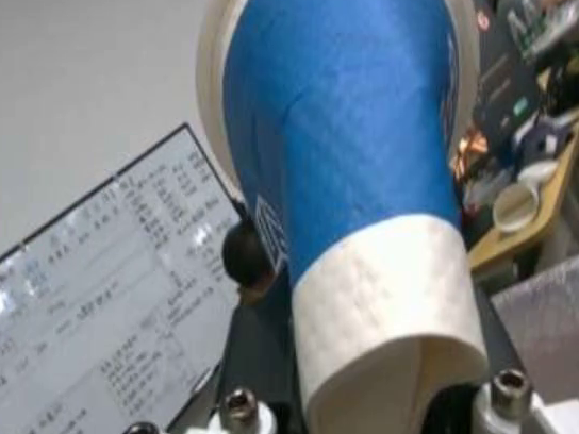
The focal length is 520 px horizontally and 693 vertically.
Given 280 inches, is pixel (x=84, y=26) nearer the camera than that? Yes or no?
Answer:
Yes.
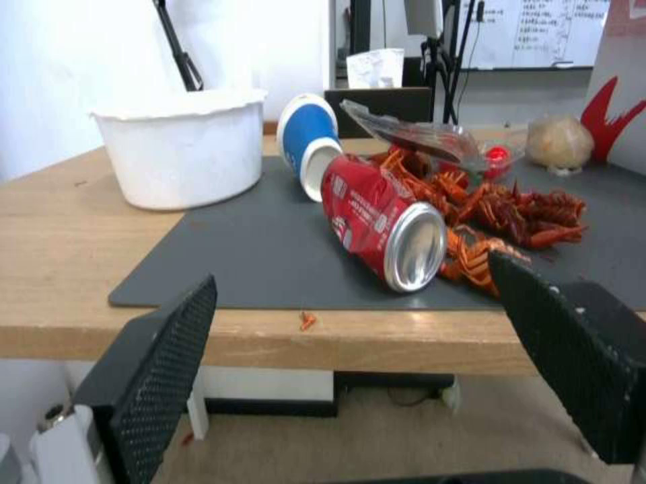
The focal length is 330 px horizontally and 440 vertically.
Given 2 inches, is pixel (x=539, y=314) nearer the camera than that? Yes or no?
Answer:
No.
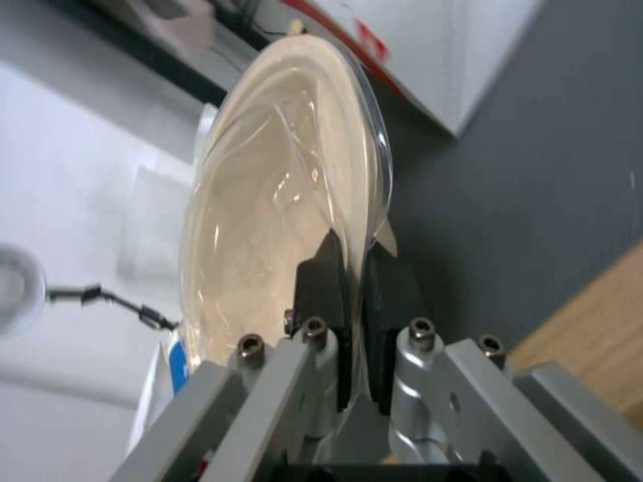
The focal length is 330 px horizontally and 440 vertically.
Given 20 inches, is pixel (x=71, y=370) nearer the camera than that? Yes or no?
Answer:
No.
